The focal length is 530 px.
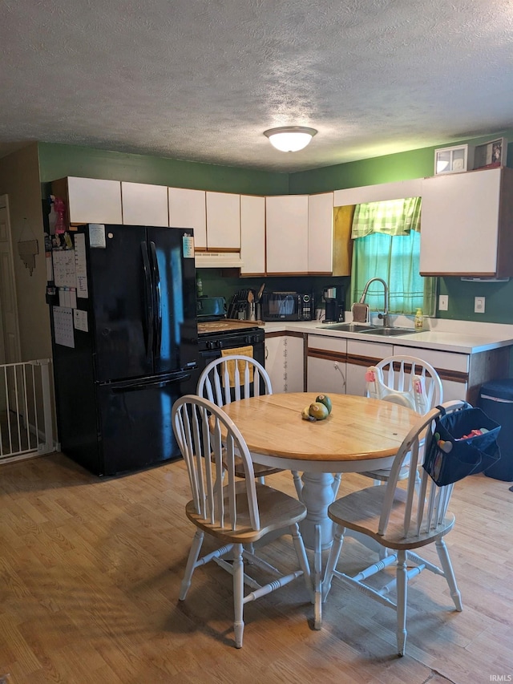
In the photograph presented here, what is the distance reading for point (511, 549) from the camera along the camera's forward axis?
266 cm

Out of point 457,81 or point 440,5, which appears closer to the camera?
point 440,5

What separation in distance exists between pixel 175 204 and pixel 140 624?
318 centimetres

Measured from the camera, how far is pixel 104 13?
1916mm

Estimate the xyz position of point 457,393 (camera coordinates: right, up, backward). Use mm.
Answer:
(1364, -349, -3582)

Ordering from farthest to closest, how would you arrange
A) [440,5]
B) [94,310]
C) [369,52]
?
1. [94,310]
2. [369,52]
3. [440,5]

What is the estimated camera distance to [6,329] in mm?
4996

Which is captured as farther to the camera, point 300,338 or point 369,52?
point 300,338

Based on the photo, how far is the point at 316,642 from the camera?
2037 mm

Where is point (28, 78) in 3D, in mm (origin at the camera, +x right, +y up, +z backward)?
(-1113, 1287, -2572)

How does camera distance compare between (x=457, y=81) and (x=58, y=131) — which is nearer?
(x=457, y=81)

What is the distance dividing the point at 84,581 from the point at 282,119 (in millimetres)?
2859

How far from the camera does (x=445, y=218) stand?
12.6 feet

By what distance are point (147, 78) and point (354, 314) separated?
2888 mm

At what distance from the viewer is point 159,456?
387cm

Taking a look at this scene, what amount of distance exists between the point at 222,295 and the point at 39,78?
2.80 meters

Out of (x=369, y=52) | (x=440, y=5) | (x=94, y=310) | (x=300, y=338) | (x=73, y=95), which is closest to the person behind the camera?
(x=440, y=5)

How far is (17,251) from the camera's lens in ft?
14.8

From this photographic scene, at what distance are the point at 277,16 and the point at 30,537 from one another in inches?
110

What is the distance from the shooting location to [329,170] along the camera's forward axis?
16.8 feet

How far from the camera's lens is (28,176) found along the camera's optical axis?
13.4 feet

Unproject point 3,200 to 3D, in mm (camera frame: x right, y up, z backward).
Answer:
(-2179, 1216, -4543)

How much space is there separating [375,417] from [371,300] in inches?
98.5
